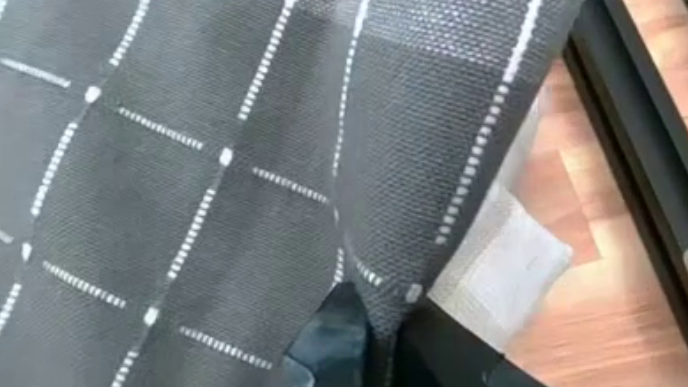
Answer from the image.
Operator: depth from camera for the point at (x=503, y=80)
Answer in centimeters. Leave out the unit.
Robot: 8
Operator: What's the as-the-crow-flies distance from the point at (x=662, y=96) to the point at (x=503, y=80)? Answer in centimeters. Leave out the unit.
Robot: 16
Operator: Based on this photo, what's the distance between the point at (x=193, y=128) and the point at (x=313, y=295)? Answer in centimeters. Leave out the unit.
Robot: 5
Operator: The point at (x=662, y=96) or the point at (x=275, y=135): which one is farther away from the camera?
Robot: point at (x=662, y=96)
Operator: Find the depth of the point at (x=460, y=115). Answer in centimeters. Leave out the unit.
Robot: 8
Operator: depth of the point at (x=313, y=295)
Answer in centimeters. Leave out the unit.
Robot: 13
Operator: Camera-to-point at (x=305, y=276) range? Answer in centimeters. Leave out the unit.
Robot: 13
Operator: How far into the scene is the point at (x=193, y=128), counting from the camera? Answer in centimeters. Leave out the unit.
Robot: 14
